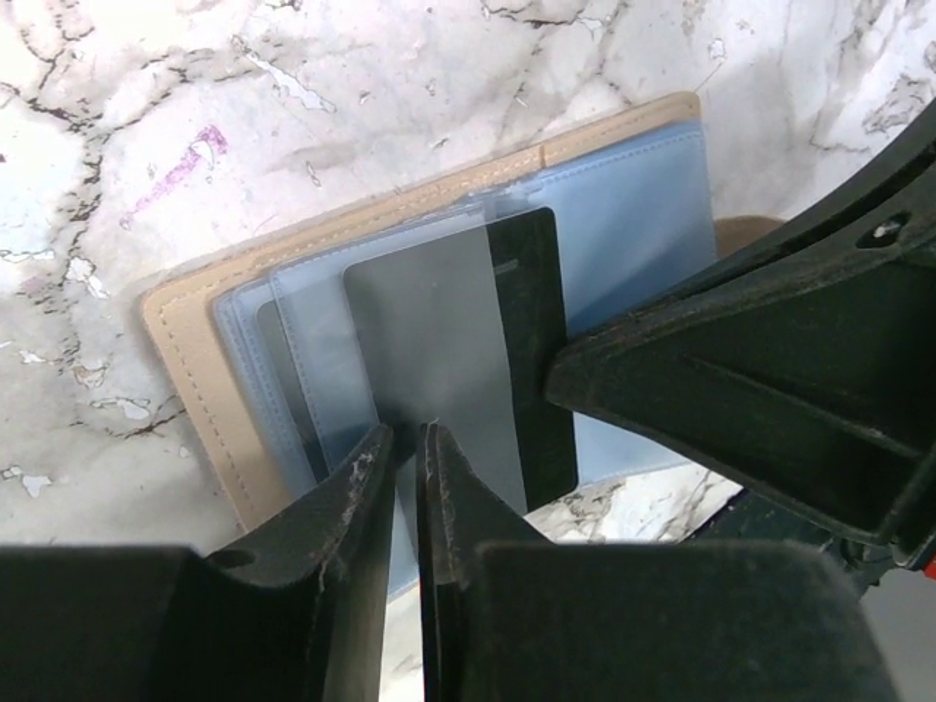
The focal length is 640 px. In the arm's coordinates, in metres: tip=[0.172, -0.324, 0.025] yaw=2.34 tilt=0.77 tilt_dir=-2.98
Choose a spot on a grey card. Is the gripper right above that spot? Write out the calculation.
Grey card: at (435, 344)
Spot straight below the gripper: (383, 419)
Gap right in the picture ≈ 0.009 m
Gap up in the picture ≈ 0.021 m
Picture right, in the arm's axes = (cos(yaw), sin(yaw)) = (cos(2.34), sin(2.34)) = (-0.696, 0.718)
Picture up, in the arm's axes = (-sin(yaw), cos(yaw)) = (-0.718, -0.696)
Move = gap right × picture right + gap up × picture up = 0.009 × (-0.696, 0.718) + 0.021 × (-0.718, -0.696) = (-0.021, -0.008) m
Target = tip + move = (0.172, -0.324) + (-0.021, -0.008) = (0.151, -0.332) m
Distance to move = √((-0.021)² + (-0.008)²) = 0.022 m
Lined up (within 0.02 m)? 0.022 ≥ 0.02, so no
